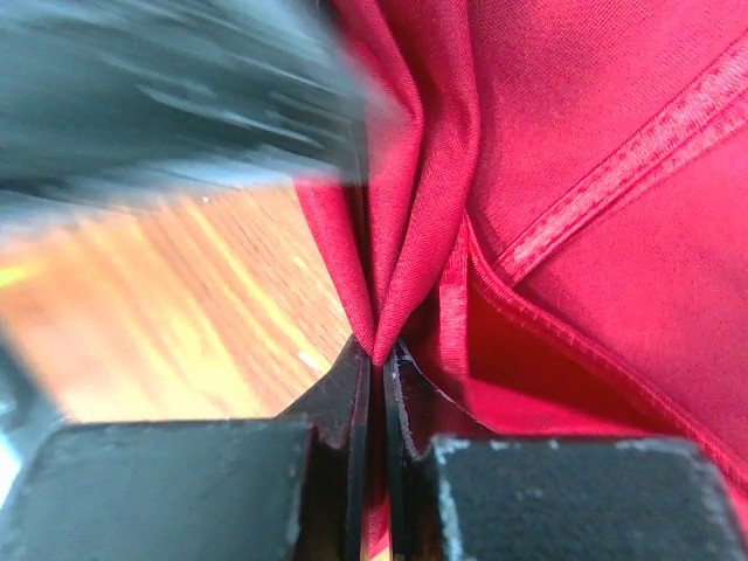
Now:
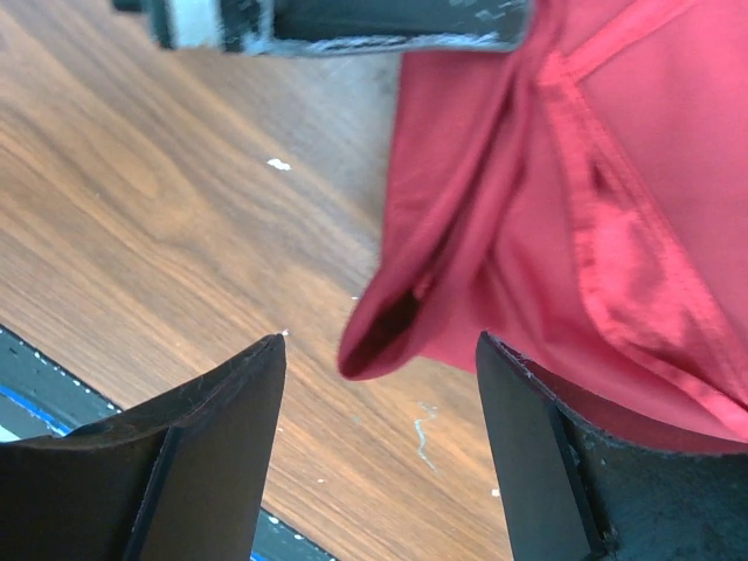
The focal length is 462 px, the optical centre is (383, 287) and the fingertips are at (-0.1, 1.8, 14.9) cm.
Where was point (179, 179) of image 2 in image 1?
[217, 344]
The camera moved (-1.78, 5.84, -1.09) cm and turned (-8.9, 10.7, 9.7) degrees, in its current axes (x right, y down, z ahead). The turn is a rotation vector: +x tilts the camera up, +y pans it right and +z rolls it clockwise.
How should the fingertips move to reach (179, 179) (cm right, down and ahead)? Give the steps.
Match in image 1: (217, 344)
Lens distortion: small
Without the rotation = (217, 344) rotated by (8.9, -10.7, -9.7) degrees = (122, 311)
Disparity in y = 311 - 179 = 132 px
Pixels from centre = 311 - 287 = 24 px
Depth = (focal length * move down - pixels from centre * move ahead) / disparity = (462 * 5.84 - 24 * (-1.09)) / 132 = (2698.08 - (-26.16)) / 132 = 2724.24 / 132 = 20.6 cm
Right of the camera = (x - centre x) * depth / focal length = (179 - 383) * 20.6 / 462 = -9.1 cm
Down from the camera = (y - centre y) * depth / focal length = (179 - 287) * 20.6 / 462 = -4.8 cm
Offset = (right, down, depth) - fingertips = (-9.1, -4.8, 20.6) - (-0.1, 1.8, 14.9) = (-9.0, -6.6, 5.7) cm
If I closed now, would that point be between the fingertips? no
